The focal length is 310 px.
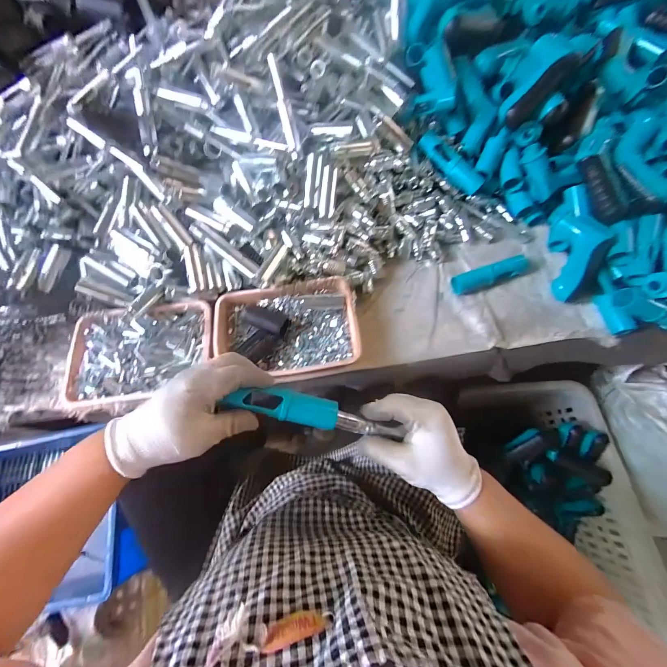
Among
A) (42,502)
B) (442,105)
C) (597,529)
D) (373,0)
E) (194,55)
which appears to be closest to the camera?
(42,502)

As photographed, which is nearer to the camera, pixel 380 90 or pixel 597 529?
pixel 380 90

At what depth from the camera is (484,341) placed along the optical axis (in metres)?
0.458

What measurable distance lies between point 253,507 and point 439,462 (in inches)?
13.42

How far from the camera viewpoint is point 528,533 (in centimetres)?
30.5

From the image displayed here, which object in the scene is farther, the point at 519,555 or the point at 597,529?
the point at 597,529

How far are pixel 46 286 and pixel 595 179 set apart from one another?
2.751 ft

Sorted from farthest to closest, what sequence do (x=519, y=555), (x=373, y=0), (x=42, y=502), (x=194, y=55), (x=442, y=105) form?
(x=373, y=0) → (x=442, y=105) → (x=194, y=55) → (x=519, y=555) → (x=42, y=502)

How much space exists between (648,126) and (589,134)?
0.256ft

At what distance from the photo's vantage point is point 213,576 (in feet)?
0.848

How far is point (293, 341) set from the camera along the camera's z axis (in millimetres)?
450

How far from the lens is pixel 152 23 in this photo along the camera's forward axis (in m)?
0.385

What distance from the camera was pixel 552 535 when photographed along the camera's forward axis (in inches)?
12.36

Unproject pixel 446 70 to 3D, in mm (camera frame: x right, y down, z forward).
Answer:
(172, -403, 470)

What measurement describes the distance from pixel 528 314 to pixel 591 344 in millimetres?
94

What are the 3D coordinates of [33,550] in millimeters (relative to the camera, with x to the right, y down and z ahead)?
(-238, 172, 239)

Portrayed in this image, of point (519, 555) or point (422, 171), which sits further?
point (422, 171)

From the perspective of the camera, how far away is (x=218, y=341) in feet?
1.421

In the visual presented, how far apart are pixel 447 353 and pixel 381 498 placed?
25.4 cm

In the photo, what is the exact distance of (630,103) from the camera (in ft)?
1.698

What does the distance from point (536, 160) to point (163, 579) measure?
0.901 meters

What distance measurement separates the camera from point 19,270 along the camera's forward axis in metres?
0.432

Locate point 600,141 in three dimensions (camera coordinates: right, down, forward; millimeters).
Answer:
(401, -289, 465)
